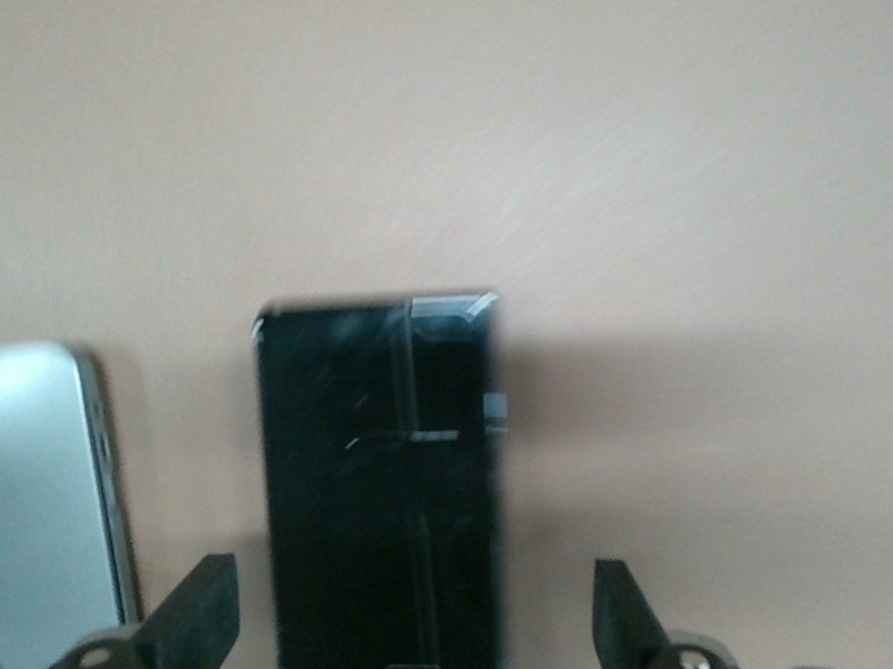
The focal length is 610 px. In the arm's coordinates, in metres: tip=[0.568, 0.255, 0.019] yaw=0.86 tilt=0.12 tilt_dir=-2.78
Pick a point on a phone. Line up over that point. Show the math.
Phone: pixel (377, 493)
Spot straight below the gripper: (428, 556)
Offset right in the image ≈ -0.013 m
Offset up in the image ≈ 0.019 m
Image right, in the arm's axes = (cos(yaw), sin(yaw)) = (cos(0.86), sin(0.86)) = (0.652, 0.758)
Image up, in the arm's axes = (-sin(yaw), cos(yaw)) = (-0.758, 0.652)
Move = offset right × image right + offset up × image up = -0.013 × (0.652, 0.758) + 0.019 × (-0.758, 0.652) = (-0.023, 0.003) m
Target = tip + move = (0.568, 0.255) + (-0.023, 0.003) = (0.545, 0.258) m
Length of the move = √((-0.023)² + 0.003²) = 0.023 m
Lined up to begin with (within 0.02 m)? 0.023 ≥ 0.02, so no
